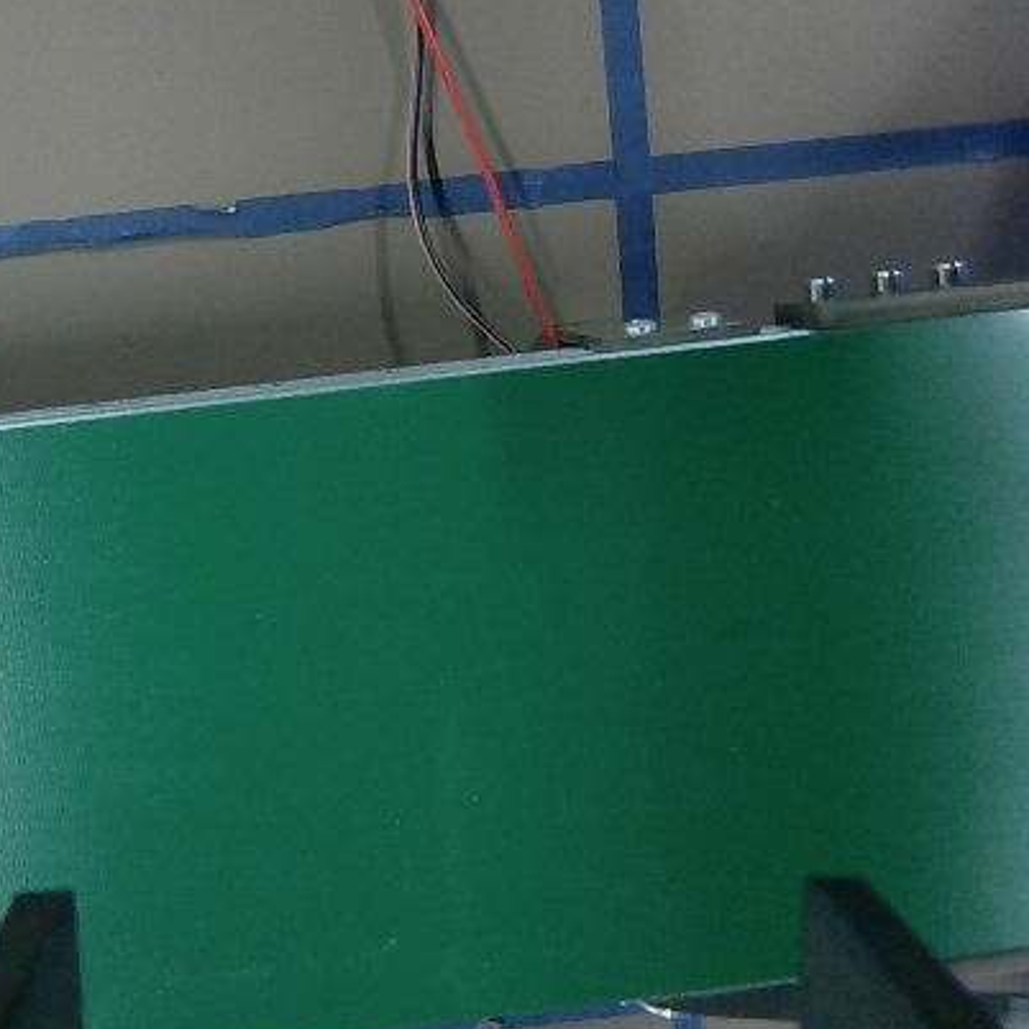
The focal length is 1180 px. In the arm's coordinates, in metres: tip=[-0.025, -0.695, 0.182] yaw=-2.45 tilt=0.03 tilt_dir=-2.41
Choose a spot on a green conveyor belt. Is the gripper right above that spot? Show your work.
Green conveyor belt: pixel (415, 700)
Spot straight below the gripper: (387, 707)
Offset right in the picture ≈ 0.006 m
Offset up in the picture ≈ 0.001 m
Picture right, in the arm's axes = (cos(yaw), sin(yaw)) = (cos(-2.45), sin(-2.45)) = (-0.770, -0.638)
Picture up, in the arm's axes = (-sin(yaw), cos(yaw)) = (0.638, -0.770)
Move = offset right · picture right + offset up · picture up = 0.006 · (-0.770, -0.638) + 0.001 · (0.638, -0.770) = (-0.004, -0.005) m
New position = tip + move = (-0.025, -0.695) + (-0.004, -0.005) = (-0.029, -0.700) m
Distance to move = √((-0.004)² + (-0.005)²) = 0.006 m
Lined up (within 0.02 m)? 0.006 < 0.02, so yes
